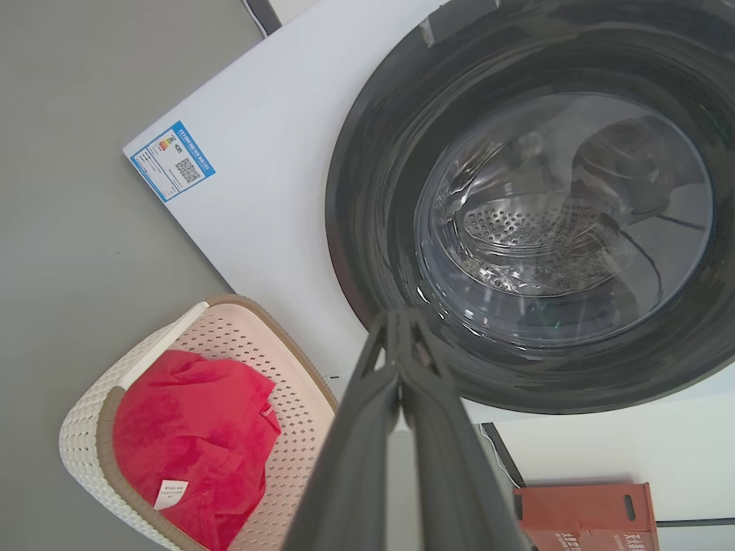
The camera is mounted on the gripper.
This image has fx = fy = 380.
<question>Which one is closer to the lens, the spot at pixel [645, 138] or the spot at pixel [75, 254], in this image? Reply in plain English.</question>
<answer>The spot at pixel [645, 138], I think.</answer>
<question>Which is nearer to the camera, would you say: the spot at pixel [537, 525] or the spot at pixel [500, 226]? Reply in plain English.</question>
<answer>The spot at pixel [500, 226] is the nearer one.</answer>
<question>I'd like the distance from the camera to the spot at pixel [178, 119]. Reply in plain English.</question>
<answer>About 53.0 cm from the camera.</answer>
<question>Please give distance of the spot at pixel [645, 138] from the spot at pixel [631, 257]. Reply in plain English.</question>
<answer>approx 14.9 cm</answer>
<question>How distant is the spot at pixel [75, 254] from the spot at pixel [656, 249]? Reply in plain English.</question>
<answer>I'd say 71.3 cm.</answer>
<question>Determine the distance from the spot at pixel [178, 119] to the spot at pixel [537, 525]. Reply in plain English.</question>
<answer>I'd say 206.8 cm.</answer>
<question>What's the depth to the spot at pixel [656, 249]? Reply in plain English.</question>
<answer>The depth is 40.3 cm.</answer>
